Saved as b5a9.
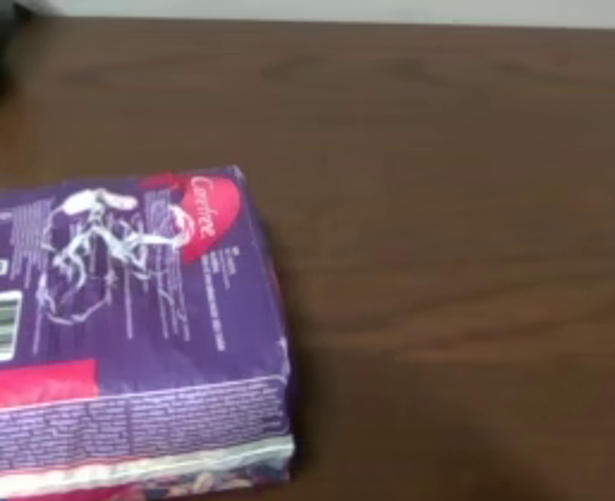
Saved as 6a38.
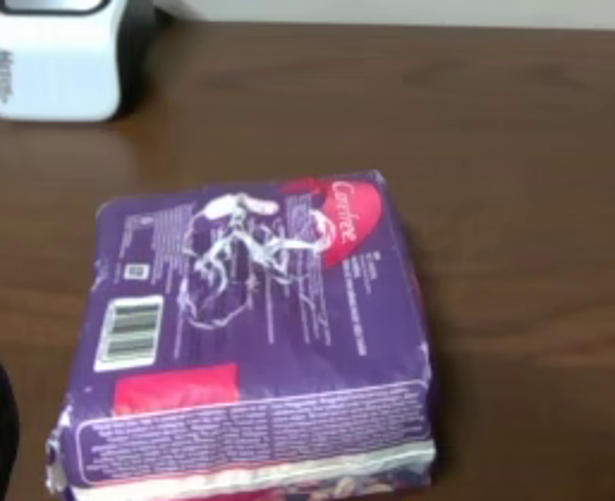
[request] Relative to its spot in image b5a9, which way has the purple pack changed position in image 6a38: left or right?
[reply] right
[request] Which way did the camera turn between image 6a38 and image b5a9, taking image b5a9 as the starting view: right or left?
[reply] left
